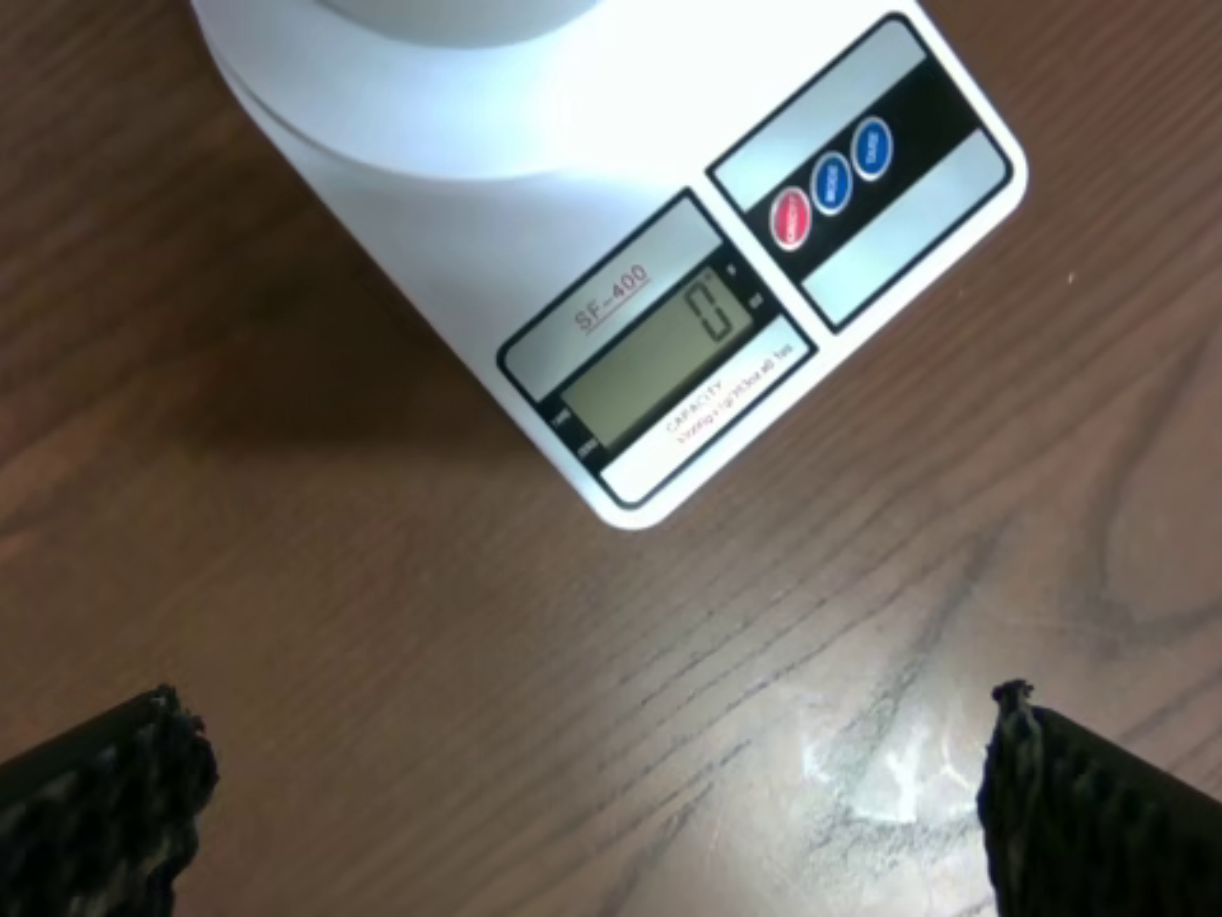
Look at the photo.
Prompt: How wide must the gripper open to fit around the display?
Response: around 1.9 cm

Prompt: If you stretched a string from the scale seen at (660, 187) straight to the display seen at (693, 327), how long would it be?
Response: around 3.7 cm

Prompt: How long is the display please?
Response: around 5.2 cm

